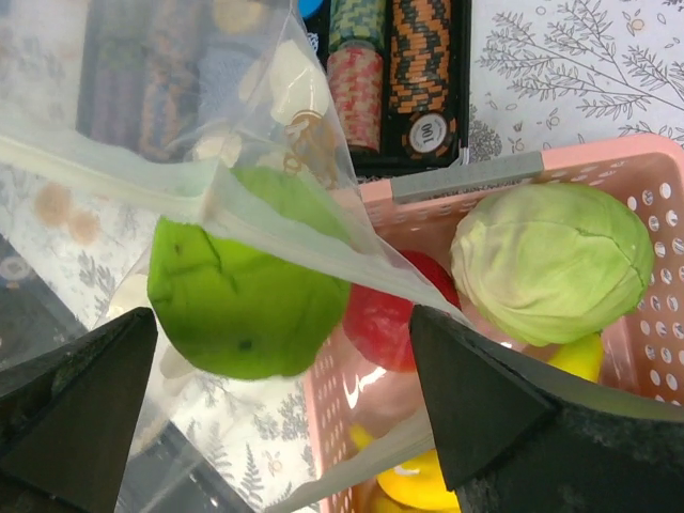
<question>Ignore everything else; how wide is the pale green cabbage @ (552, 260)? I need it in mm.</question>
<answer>I'd say 89 millimeters.</answer>
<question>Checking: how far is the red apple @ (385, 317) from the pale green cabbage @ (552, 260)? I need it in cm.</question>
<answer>They're about 9.3 centimeters apart.</answer>
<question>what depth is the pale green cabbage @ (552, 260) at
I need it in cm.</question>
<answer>The pale green cabbage @ (552, 260) sits about 22.4 centimeters away.</answer>
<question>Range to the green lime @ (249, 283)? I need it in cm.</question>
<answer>I'd estimate 12.7 centimeters.</answer>
